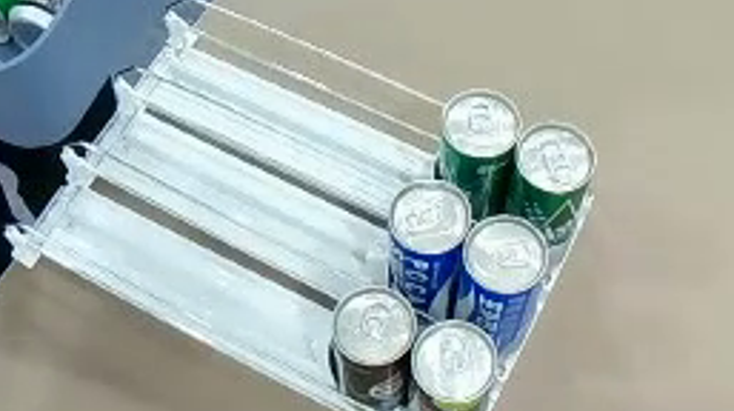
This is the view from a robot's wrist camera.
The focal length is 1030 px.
If the camera swivels sideways, in which direction, left or right, is the green can located at 552,169 lost before it is ever centred? left
When swapping the green can located at 552,169 and the dark can located at 375,326, which object travels toward the right of the frame: the dark can located at 375,326 or the green can located at 552,169? the dark can
